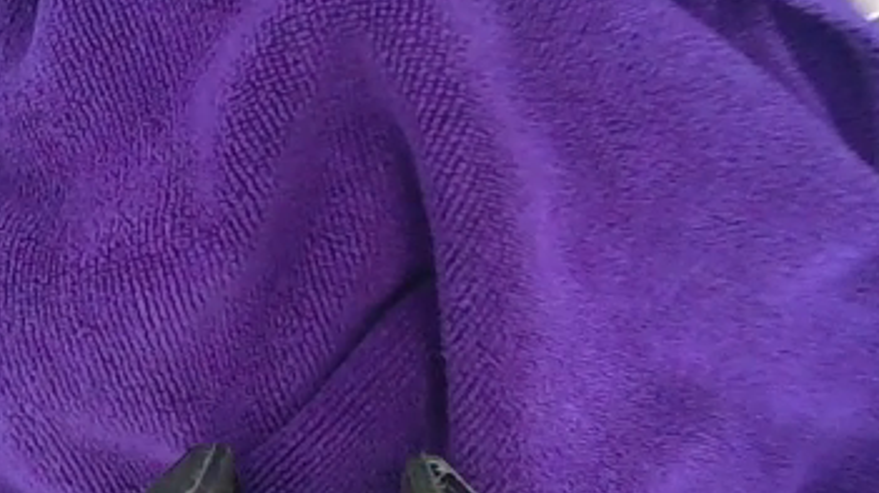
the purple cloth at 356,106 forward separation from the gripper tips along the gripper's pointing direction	3.1 centimeters
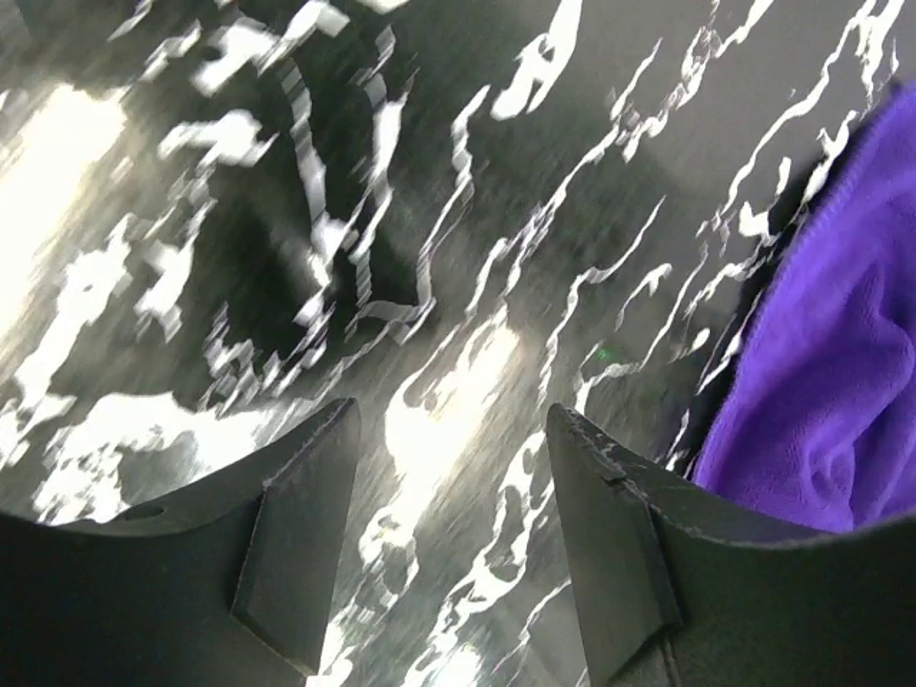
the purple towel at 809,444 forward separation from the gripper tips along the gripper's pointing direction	3.8 centimeters
